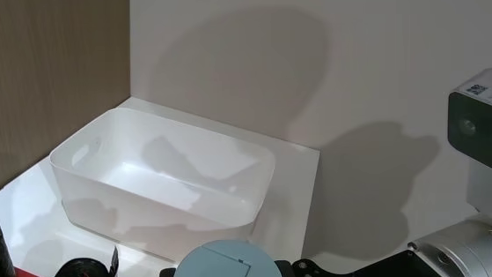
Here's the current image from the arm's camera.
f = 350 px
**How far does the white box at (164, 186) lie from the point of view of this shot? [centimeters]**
The camera is 63.5 cm from the white box at (164, 186).

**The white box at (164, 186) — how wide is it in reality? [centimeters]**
Roughly 21.9 cm.

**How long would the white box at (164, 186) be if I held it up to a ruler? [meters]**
close to 0.333 m

